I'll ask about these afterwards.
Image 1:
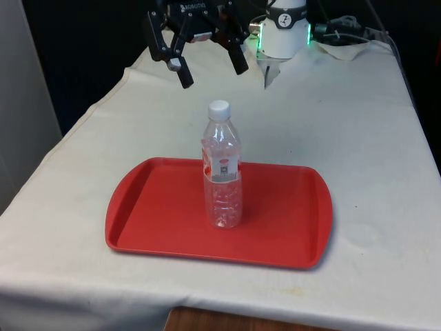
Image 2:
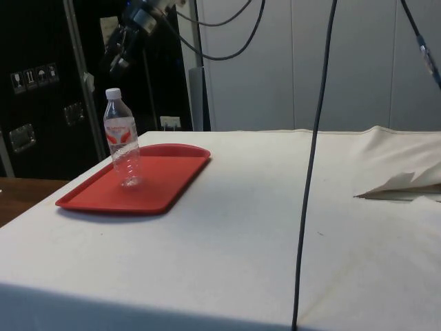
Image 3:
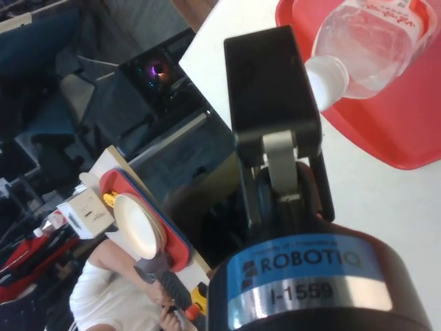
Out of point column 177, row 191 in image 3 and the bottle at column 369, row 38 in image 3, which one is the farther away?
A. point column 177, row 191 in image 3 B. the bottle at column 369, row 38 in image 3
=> A
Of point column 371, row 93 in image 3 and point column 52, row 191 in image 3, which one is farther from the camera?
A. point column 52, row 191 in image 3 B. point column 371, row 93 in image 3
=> A
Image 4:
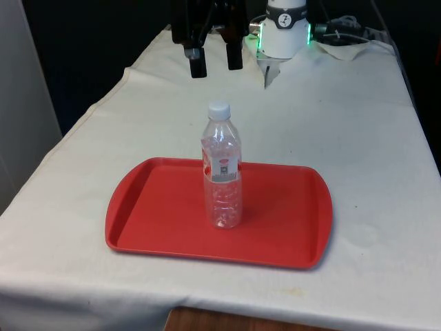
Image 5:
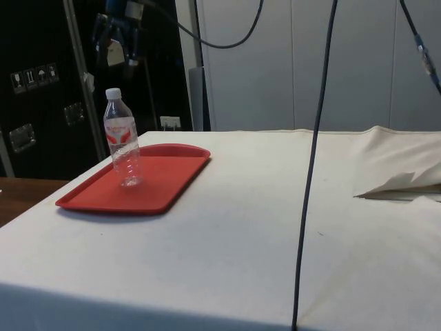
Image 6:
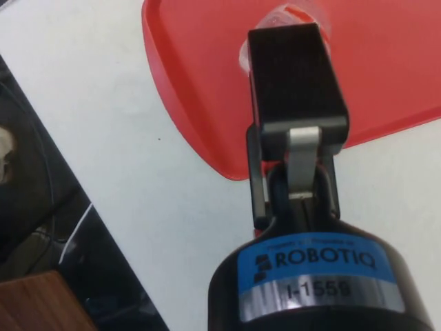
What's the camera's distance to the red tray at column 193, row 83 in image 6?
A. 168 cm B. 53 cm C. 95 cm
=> B
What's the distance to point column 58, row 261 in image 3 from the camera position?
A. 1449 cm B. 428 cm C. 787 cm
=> B
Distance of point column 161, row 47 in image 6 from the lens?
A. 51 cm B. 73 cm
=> A
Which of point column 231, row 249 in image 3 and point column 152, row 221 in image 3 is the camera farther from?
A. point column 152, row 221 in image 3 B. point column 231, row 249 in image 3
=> B
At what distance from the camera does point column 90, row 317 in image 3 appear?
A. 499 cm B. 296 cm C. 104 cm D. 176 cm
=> D
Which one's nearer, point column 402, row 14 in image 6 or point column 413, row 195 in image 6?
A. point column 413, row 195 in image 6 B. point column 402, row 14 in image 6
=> B
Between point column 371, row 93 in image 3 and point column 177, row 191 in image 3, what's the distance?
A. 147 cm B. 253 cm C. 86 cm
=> A
